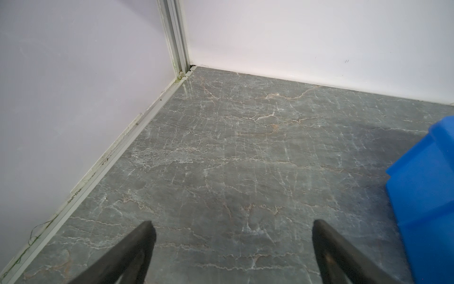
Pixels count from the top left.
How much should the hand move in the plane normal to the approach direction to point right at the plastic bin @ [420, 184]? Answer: 7.6 inches to the right / 0.9 inches down
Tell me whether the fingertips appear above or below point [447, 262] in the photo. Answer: above
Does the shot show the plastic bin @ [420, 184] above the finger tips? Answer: yes
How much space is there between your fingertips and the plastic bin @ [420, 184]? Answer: 8.0 inches
